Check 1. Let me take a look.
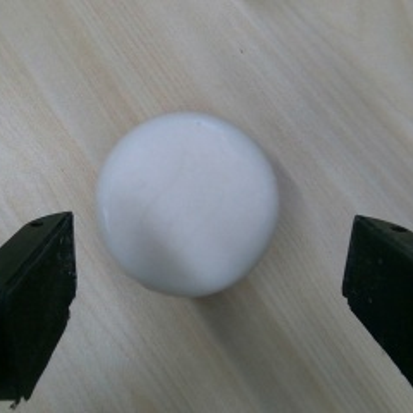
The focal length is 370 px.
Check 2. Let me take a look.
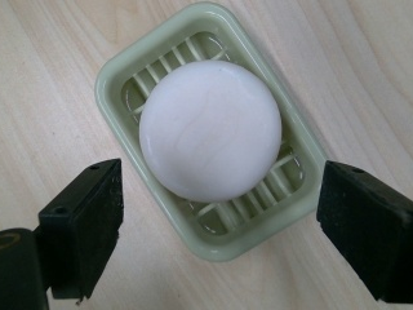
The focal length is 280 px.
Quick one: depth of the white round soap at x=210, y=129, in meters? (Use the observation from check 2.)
about 0.124m
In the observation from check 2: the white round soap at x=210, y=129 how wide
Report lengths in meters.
about 0.064m
